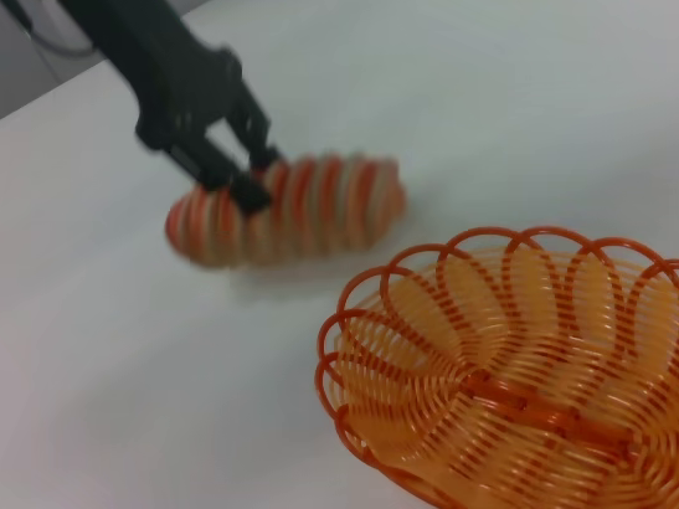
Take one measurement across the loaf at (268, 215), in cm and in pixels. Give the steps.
Physical size: about 17.4 cm
Edge pixels: (167, 235), (403, 189)
Size in pixels = sqrt((403 - 167)^2 + (235 - 189)^2) = 240 px
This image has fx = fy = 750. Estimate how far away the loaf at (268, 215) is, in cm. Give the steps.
Distance from the camera = focal length * physical size / size in pixels = 750 * 17.4 / 240 = 54.4 cm
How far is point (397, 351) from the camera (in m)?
0.455
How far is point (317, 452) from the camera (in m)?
0.443
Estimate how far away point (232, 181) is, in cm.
49.0
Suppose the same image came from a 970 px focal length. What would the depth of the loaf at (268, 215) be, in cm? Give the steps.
Distance from the camera = focal length * physical size / size in pixels = 970 * 17.4 / 240 = 70.3 cm
